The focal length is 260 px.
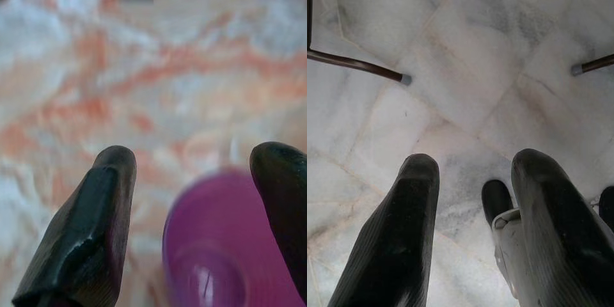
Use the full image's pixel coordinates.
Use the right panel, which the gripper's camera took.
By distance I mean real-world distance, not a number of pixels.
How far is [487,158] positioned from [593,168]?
0.261 m

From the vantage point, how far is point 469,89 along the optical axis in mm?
662

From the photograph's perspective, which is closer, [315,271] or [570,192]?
[570,192]

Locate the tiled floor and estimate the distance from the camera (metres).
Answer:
(464, 82), 0.664 metres

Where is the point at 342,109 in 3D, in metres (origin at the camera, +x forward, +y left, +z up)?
(0.681, 0.309, 0.116)

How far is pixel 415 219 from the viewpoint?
0.207ft

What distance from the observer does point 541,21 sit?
660mm

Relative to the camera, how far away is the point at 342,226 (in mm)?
679

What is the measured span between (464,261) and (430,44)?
1.827ft

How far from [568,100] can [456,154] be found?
1.011ft

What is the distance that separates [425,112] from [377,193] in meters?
0.243

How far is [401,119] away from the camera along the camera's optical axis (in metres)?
0.670

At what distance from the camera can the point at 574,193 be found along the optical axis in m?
0.073

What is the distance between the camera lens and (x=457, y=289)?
654 millimetres

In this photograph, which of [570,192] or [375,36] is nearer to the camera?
[570,192]

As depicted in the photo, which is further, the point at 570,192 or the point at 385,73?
the point at 385,73

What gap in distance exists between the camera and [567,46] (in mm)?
655

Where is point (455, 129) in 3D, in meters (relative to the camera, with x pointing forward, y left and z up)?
(0.660, 0.014, 0.060)
